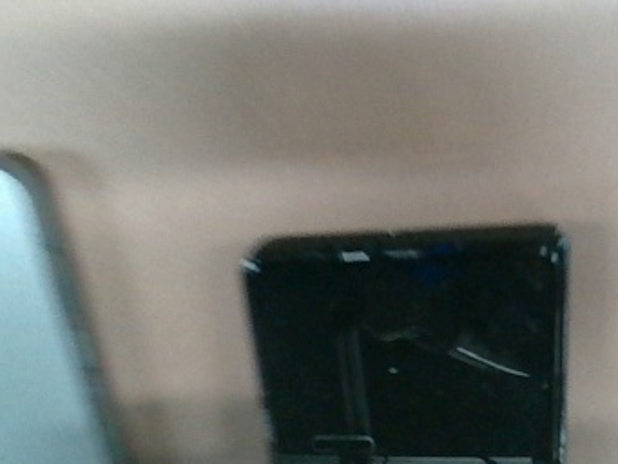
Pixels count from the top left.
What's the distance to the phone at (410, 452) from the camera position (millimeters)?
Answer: 150 mm
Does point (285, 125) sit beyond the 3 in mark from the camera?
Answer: Yes
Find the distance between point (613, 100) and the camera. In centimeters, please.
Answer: 13.6 cm
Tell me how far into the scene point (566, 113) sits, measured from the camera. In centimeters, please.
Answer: 13.8 cm
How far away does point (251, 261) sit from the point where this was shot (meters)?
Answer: 0.146 m
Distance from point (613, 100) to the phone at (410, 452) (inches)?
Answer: 3.4 in
